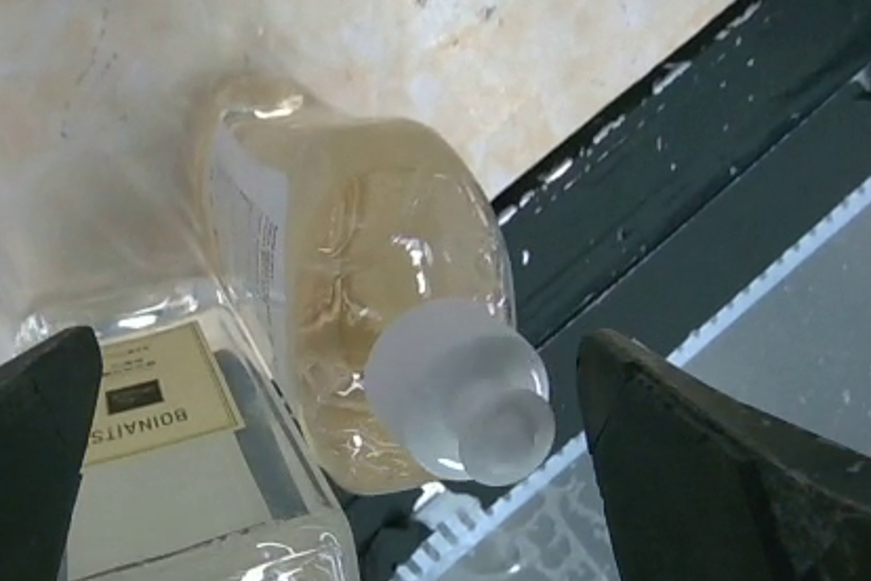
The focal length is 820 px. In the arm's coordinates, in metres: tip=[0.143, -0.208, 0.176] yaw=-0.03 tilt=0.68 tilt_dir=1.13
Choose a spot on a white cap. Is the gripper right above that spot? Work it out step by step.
White cap: at (457, 382)
Going straight down, the gripper lands at: (307, 310)
Offset right in the image ≈ 0.016 m
Offset up in the image ≈ -0.002 m
Image right, in the arm's axes = (cos(yaw), sin(yaw)) = (cos(-0.03), sin(-0.03)) = (1.000, -0.030)
Image up, in the arm's axes = (-sin(yaw), cos(yaw)) = (0.030, 1.000)
Move = offset right × image right + offset up × image up = 0.016 × (1.000, -0.030) + (-0.002) × (0.030, 1.000) = (0.016, -0.002) m
New position = tip + move = (0.143, -0.208) + (0.016, -0.002) = (0.159, -0.210) m
Distance to move = √(0.016² + (-0.002)²) = 0.016 m
Lined up (within 0.02 m)? 0.016 < 0.02, so yes
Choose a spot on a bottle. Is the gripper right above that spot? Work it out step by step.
Bottle: at (350, 228)
Going straight down, the gripper lands at: (307, 310)
Offset right in the image ≈ 0.008 m
Offset up in the image ≈ 0.017 m
Image right, in the arm's axes = (cos(yaw), sin(yaw)) = (cos(-0.03), sin(-0.03)) = (1.000, -0.030)
Image up, in the arm's axes = (-sin(yaw), cos(yaw)) = (0.030, 1.000)
Move = offset right × image right + offset up × image up = 0.008 × (1.000, -0.030) + 0.017 × (0.030, 1.000) = (0.009, 0.017) m
New position = tip + move = (0.143, -0.208) + (0.009, 0.017) = (0.152, -0.191) m
Distance to move = √(0.009² + 0.017²) = 0.019 m
Lined up (within 0.02 m)? 0.019 < 0.02, so yes
